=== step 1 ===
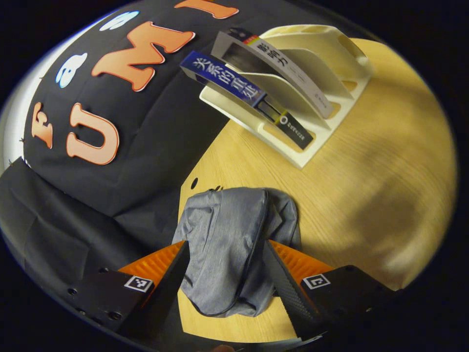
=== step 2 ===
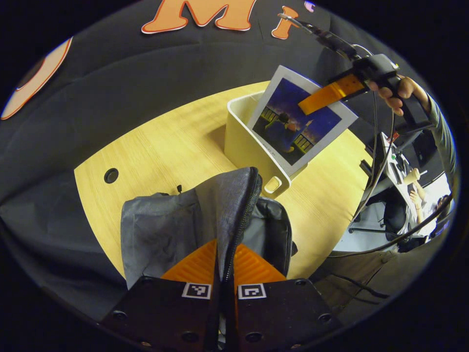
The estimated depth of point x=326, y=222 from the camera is 0.418 m.
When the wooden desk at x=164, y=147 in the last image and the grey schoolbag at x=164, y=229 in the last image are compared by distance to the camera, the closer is the grey schoolbag.
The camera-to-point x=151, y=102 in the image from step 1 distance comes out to 0.503 m.
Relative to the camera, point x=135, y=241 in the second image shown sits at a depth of 0.269 m.
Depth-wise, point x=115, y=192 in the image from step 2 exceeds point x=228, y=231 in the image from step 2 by 0.222 m.
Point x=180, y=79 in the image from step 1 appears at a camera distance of 0.490 m.
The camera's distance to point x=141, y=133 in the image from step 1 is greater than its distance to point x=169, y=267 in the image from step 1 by 0.479 m.
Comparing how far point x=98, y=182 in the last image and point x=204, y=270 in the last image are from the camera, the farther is point x=98, y=182 in the last image.
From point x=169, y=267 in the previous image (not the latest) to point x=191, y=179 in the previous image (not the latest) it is 0.639 m.
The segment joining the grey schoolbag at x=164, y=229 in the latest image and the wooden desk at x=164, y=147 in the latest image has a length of 0.285 m.
